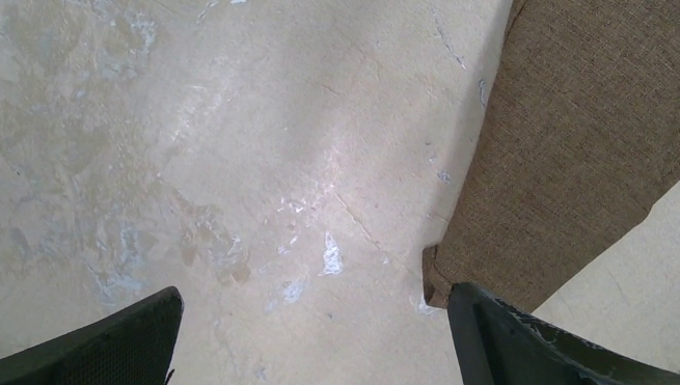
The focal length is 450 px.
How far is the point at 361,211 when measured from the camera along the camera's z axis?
274mm

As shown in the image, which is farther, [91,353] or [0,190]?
[0,190]

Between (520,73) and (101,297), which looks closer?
(520,73)

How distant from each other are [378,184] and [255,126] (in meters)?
0.08

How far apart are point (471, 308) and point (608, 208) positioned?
0.444 ft

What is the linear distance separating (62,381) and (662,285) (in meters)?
0.32

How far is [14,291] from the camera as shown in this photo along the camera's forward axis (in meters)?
0.32

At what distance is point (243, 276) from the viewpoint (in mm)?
295

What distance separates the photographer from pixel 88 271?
1.004 feet

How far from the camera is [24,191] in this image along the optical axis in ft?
0.96

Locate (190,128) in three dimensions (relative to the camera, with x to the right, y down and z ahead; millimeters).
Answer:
(-89, -38, 270)

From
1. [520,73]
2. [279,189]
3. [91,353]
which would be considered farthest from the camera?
[279,189]

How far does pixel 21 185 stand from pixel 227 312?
6.24 inches

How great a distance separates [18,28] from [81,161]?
0.266 feet

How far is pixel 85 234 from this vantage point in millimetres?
298

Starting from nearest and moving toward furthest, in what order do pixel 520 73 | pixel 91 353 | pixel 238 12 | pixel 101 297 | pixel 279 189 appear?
pixel 91 353 < pixel 520 73 < pixel 238 12 < pixel 279 189 < pixel 101 297

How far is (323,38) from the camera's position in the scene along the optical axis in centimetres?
24.9

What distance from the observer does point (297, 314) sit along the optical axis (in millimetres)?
300

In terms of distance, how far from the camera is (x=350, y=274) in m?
0.29

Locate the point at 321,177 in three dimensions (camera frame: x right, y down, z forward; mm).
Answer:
(-11, -8, 271)

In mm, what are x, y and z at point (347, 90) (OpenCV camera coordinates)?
(4, -57, 255)

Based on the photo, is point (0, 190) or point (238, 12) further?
point (0, 190)

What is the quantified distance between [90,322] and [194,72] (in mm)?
198
